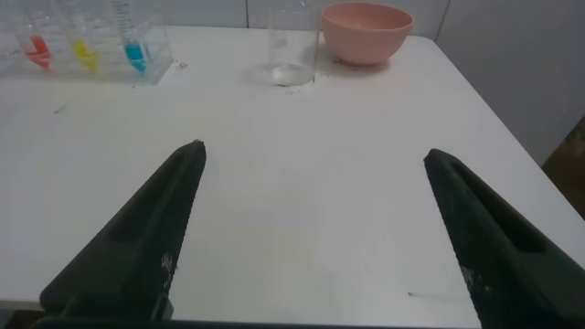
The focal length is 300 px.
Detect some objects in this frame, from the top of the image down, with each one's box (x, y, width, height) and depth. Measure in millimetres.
clear graduated tube: [108, 0, 38, 72], 399 mm
clear glass beaker: [268, 0, 51, 86], 417 mm
clear graduated tube: [53, 0, 46, 73], 402 mm
clear graduated tube: [7, 0, 44, 69], 428 mm
pink bowl: [322, 3, 92, 63], 430 mm

